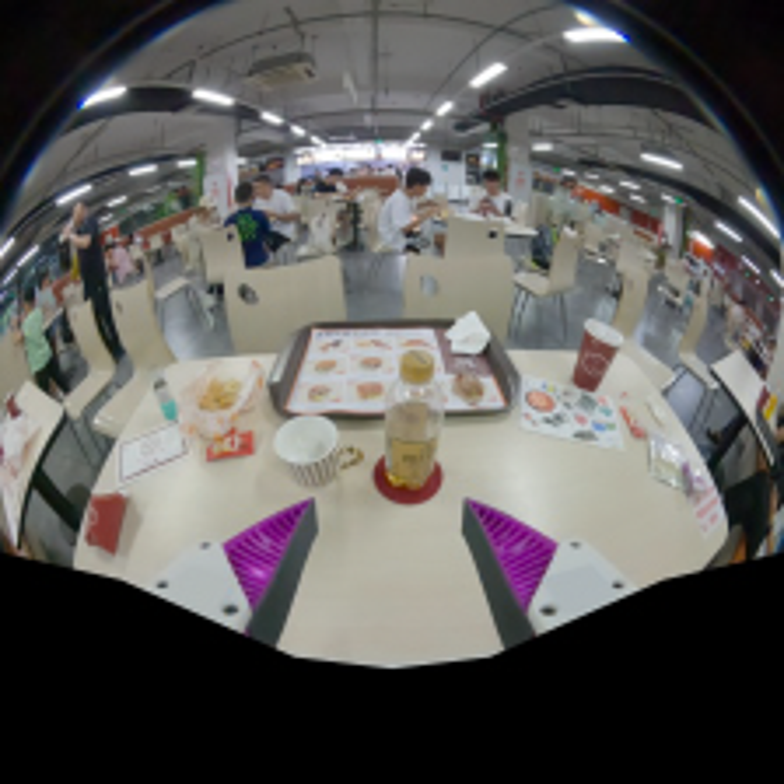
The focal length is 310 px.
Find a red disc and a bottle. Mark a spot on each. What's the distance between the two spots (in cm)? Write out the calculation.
Red disc: pixel (397, 495), depth ≈ 36.5 cm
Bottle: pixel (414, 404), depth ≈ 27.6 cm
Offset across the image ≈ 11.9 cm
Depth offset = 36.5 - 27.6 = 8.9 cm
Total distance = √(offset across the image² + depth offset²) = √(11.9² + 8.9²) = 14.9 cm
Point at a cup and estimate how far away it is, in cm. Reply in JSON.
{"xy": [309, 446], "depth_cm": 39.8}
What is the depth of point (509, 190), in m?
5.332
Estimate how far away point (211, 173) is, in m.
4.185
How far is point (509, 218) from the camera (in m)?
2.269
